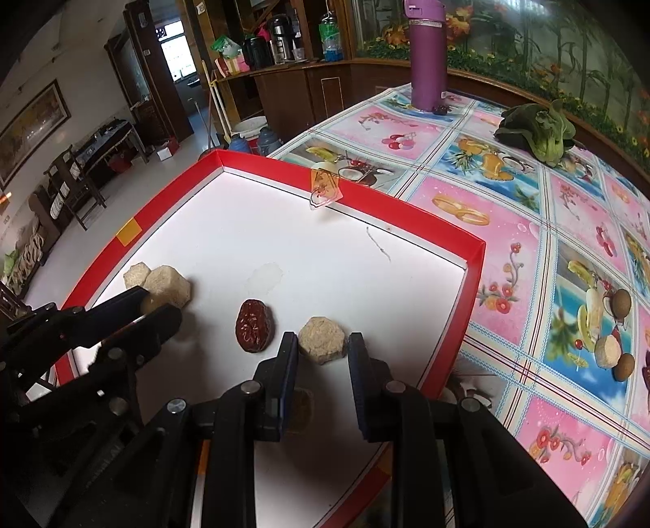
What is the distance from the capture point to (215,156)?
21.7 centimetres

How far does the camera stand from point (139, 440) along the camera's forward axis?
0.044 metres

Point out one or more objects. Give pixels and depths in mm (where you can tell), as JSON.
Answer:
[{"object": "date", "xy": [252, 331], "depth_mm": 120}, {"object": "clear wrapper", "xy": [325, 189]}, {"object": "flowered tablecloth", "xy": [508, 244], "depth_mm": 152}]

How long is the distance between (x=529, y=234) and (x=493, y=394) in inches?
5.42

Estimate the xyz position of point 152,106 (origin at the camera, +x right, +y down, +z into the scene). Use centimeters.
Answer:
(-229.7, -228.0, 222.8)

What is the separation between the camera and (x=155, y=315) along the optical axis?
10.0 centimetres

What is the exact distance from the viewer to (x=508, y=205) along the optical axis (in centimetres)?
17.5

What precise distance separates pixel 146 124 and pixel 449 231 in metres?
4.372

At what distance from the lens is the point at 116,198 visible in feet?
6.739

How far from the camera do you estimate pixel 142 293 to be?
4.56 inches

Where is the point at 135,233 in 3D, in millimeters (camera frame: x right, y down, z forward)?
(-170, -37, 180)

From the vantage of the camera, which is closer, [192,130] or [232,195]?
[232,195]

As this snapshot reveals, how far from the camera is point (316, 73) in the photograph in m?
0.967

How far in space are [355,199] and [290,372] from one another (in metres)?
0.122

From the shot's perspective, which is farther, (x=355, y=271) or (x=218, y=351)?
(x=355, y=271)

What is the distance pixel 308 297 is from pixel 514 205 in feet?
0.668

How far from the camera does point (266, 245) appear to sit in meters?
0.170

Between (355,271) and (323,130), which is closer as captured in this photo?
(355,271)
